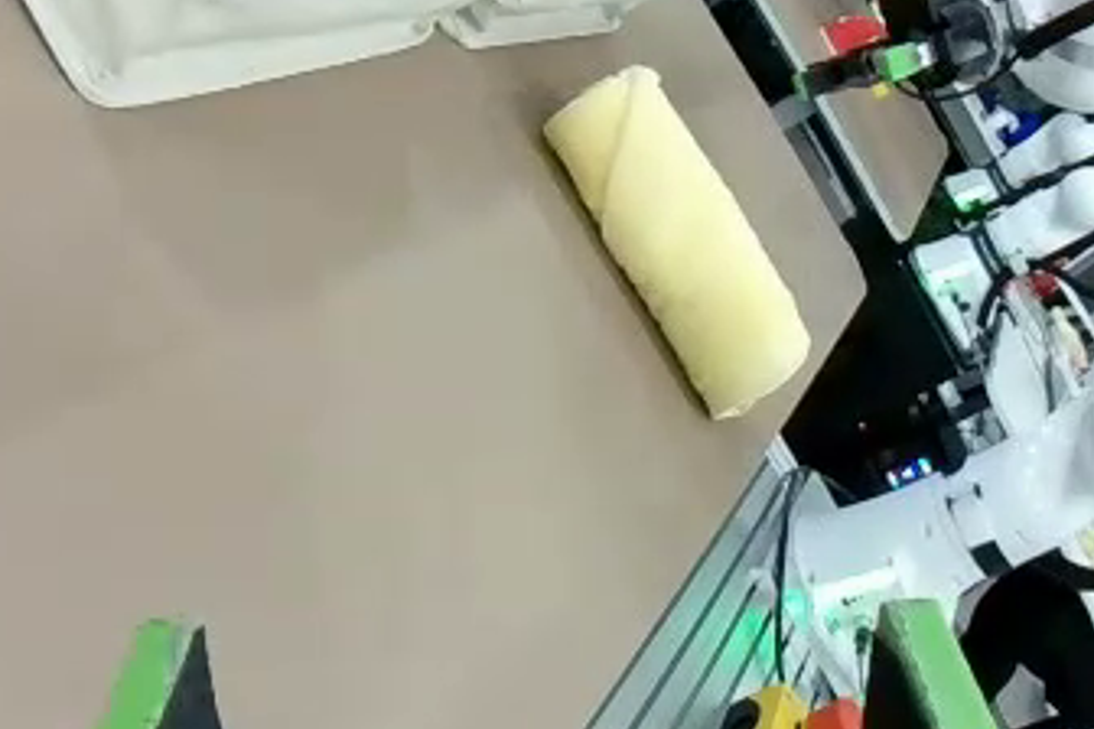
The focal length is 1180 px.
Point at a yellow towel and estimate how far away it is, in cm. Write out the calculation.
Location: (675, 229)
Edge pixels: (588, 88), (773, 387)
Apparent size = √((773 − 588)² + (387 − 88)²) = 352 px
True size ≈ 20.8 cm
Distance = focal length × true size ÷ apparent size = 1180 × 20.8 ÷ 352 = 69.7 cm
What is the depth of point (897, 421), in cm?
224.7
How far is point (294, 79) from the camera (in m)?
0.53
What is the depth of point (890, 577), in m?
1.01
